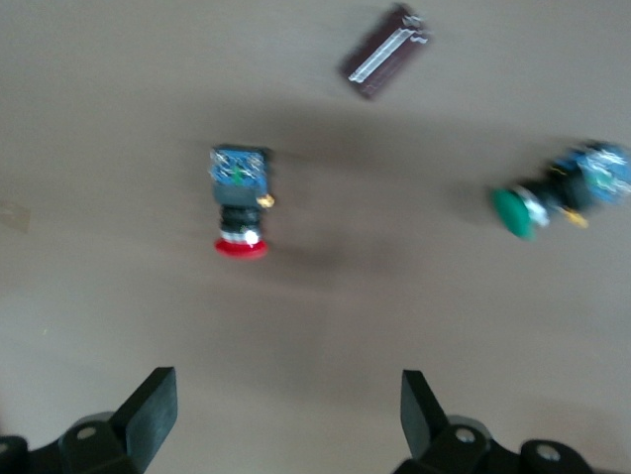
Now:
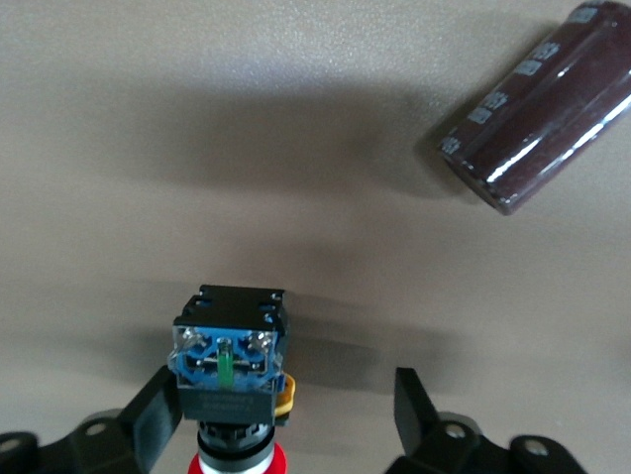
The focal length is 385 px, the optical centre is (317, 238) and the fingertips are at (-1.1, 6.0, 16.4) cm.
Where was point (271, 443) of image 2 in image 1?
[258, 227]
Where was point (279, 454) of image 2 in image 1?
[262, 242]
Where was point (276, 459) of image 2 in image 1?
[260, 243]
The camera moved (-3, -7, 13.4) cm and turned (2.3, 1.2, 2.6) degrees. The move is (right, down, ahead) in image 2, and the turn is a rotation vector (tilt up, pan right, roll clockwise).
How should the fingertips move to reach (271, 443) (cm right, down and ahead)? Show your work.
Match in image 1: (258, 227)
Lens distortion: small
Without the rotation = (258, 227) rotated by (-2.3, -1.2, -2.6) degrees = (250, 245)
Parallax in y = 245 − 443 = -198 px
Pixels from centre = 245 − 238 = 7 px
Depth = (focal length × move down − pixels from centre × move ahead) / parallax = (385 × (-7) − 7 × 13.4) / (-198) = (-2695 − 93.8) / (-198) = -2788.8 / (-198) = 14.1 cm
Right of the camera = (x − centre x) × depth / focal length = (271 − 317) × 14.1 / 385 = -1.7 cm
Down from the camera = (y − centre y) × depth / focal length = (443 − 238) × 14.1 / 385 = 7.5 cm
Offset = (right, down, depth) − fingertips = (-1.7, 7.5, 14.1) − (-1.1, 6.0, 16.4) = (-0.6, 1.5, -2.3) cm
Between the fingers? maybe
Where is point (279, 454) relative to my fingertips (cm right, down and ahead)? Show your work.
Match in image 1: (262, 242)
Lens distortion: small
Without the rotation = (262, 242) rotated by (-2.3, -1.2, -2.6) degrees = (254, 260)
Parallax in y = 260 − 454 = -194 px
Pixels from centre = 260 − 238 = 22 px
Depth = (focal length × move down − pixels from centre × move ahead) / parallax = (385 × (-7) − 22 × 13.4) / (-194) = (-2695 − 294.8) / (-194) = -2989.8 / (-194) = 15.4 cm
Right of the camera = (x − centre x) × depth / focal length = (279 − 317) × 15.4 / 385 = -1.5 cm
Down from the camera = (y − centre y) × depth / focal length = (454 − 238) × 15.4 / 385 = 8.6 cm
Offset = (right, down, depth) − fingertips = (-1.5, 8.6, 15.4) − (-1.1, 6.0, 16.4) = (-0.4, 2.6, -1.0) cm
Between the fingers? no
